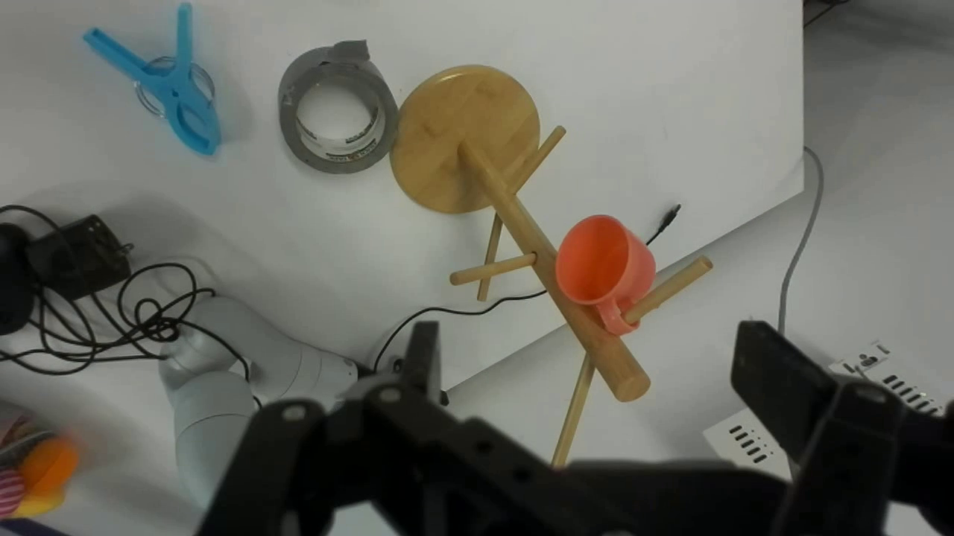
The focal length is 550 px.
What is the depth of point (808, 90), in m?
1.058
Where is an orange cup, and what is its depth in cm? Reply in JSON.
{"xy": [604, 257], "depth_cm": 34.7}
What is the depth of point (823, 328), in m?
0.670
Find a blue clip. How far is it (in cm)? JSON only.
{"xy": [167, 83], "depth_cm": 44.3}
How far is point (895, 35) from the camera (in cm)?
108.3
